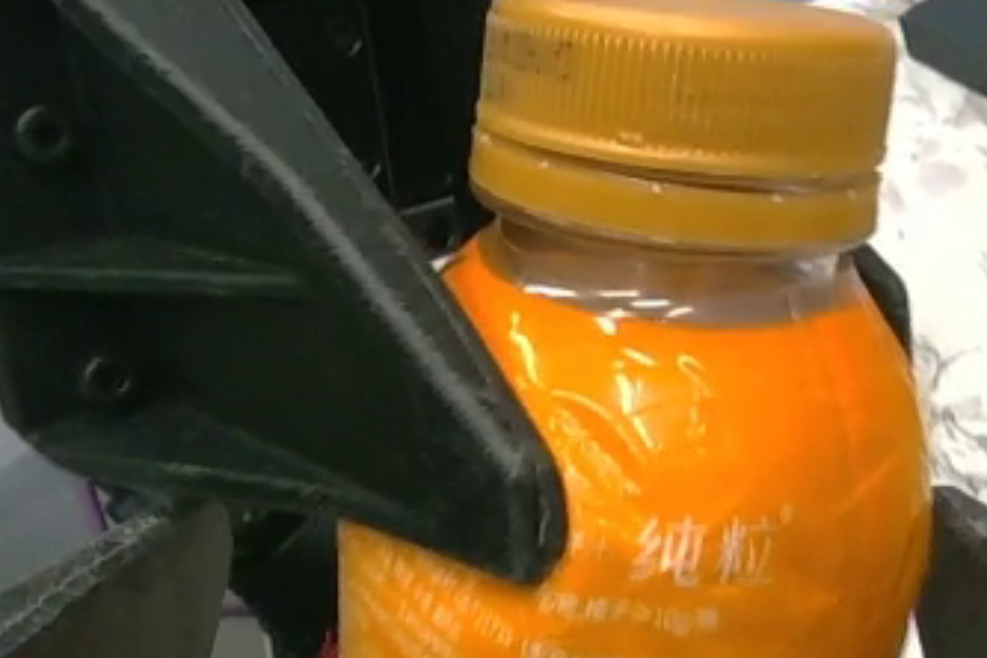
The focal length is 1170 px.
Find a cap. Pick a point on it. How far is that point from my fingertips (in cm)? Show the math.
Where the fingertips would meet: at (562, 520), depth ≈ 14.9 cm
Cap: at (653, 114), depth ≈ 9.7 cm
Ahead = object depth − fingertip depth = 9.7 − 14.9 = -5.2 cm
Right of the fingertips ≈ 1.0 cm
Down from the fingertips ≈ -4.1 cm
Total distance = √(ahead² + right² + down²) = √((-5.2)² + 1.0² + (-4.1)²) = 6.7 cm
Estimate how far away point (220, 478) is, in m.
0.125
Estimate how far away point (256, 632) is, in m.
0.534
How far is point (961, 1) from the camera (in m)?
0.588
